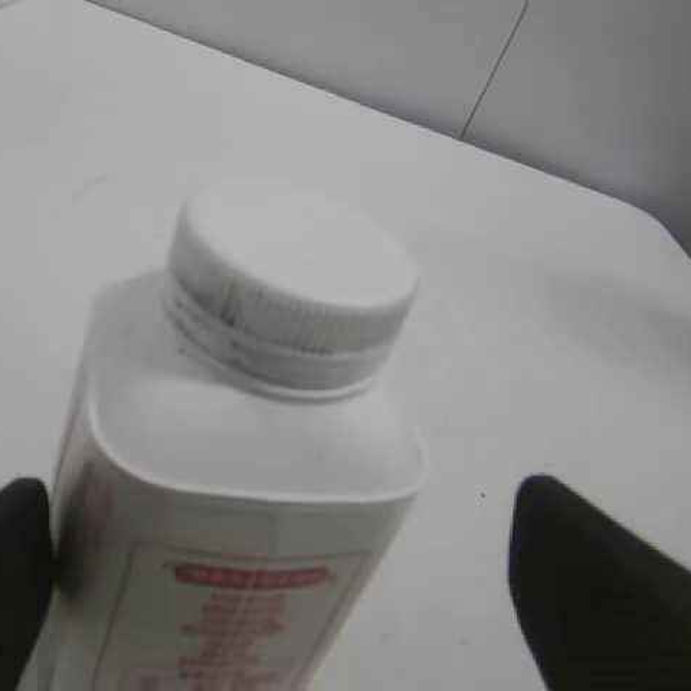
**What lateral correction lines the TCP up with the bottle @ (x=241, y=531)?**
Left 0.6 cm

